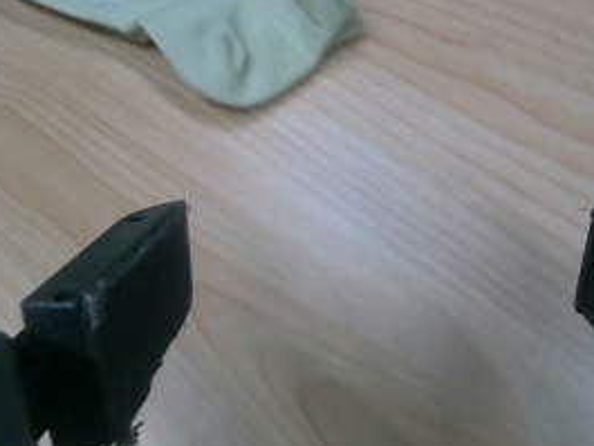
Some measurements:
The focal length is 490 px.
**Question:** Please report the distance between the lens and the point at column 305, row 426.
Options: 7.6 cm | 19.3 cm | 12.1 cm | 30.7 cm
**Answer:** 12.1 cm

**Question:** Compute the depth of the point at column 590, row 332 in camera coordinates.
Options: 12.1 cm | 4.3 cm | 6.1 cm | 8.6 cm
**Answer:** 12.1 cm

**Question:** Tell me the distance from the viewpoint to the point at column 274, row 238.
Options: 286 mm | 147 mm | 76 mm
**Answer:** 147 mm

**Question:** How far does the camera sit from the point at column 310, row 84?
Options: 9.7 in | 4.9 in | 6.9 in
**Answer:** 6.9 in

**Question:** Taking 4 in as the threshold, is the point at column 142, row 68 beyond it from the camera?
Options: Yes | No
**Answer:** Yes

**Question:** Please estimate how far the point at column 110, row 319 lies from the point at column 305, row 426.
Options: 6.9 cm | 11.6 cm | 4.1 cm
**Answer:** 6.9 cm

